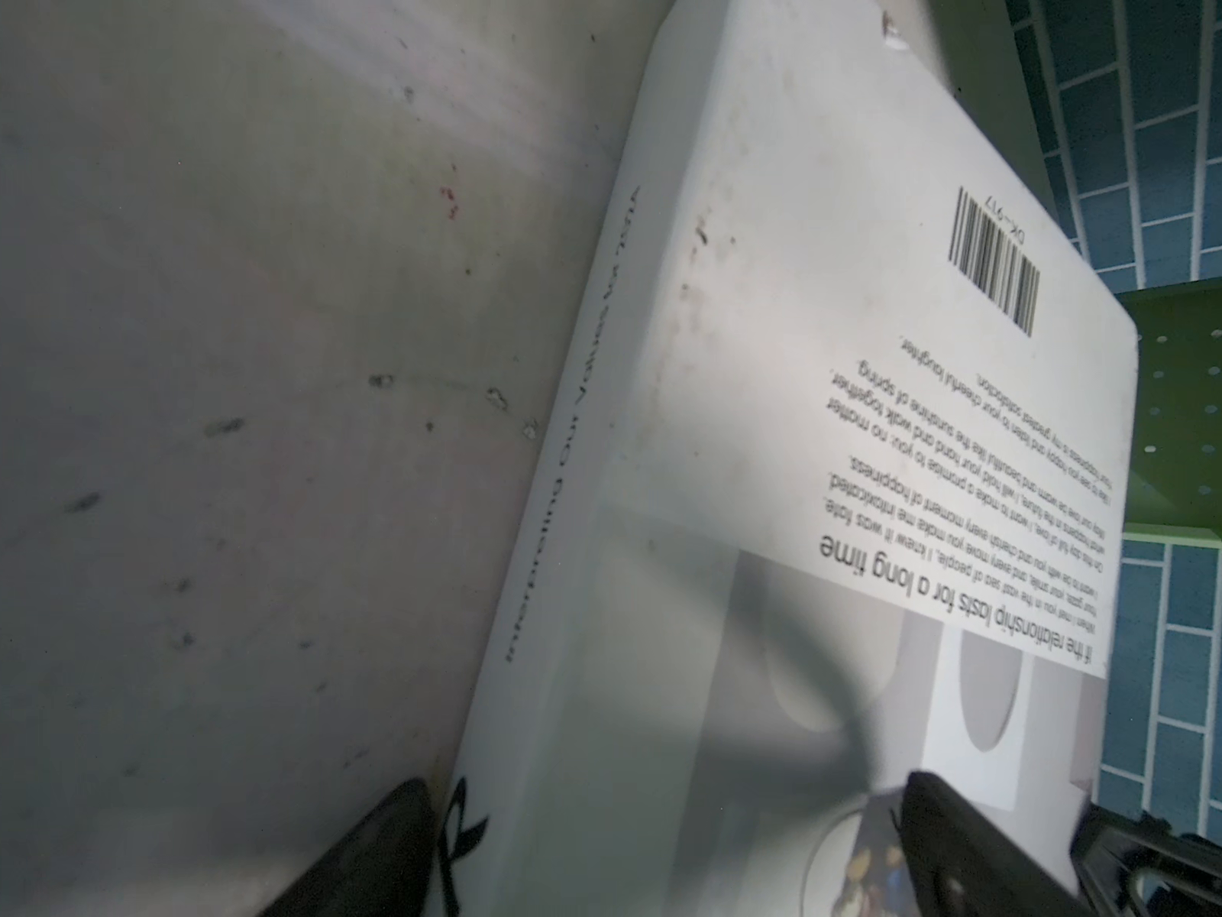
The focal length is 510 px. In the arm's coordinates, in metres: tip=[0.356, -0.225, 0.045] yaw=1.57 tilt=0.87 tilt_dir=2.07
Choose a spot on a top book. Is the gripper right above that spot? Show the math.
Top book: pixel (805, 606)
Spot straight below the gripper: (661, 800)
Offset right in the image ≈ 0.020 m
Offset up in the image ≈ 0.033 m
Image right, in the arm's axes = (cos(yaw), sin(yaw)) = (cos(1.57), sin(1.57)) = (0.001, 1.000)
Image up, in the arm's axes = (-sin(yaw), cos(yaw)) = (-1.000, 0.001)
Move = offset right × image right + offset up × image up = 0.020 × (0.001, 1.000) + 0.033 × (-1.000, 0.001) = (-0.033, 0.020) m
New position = tip + move = (0.356, -0.225) + (-0.033, 0.020) = (0.323, -0.205) m
Distance to move = √((-0.033)² + 0.020²) = 0.039 m
Lined up (within 0.02 m)? 0.039 ≥ 0.02, so no
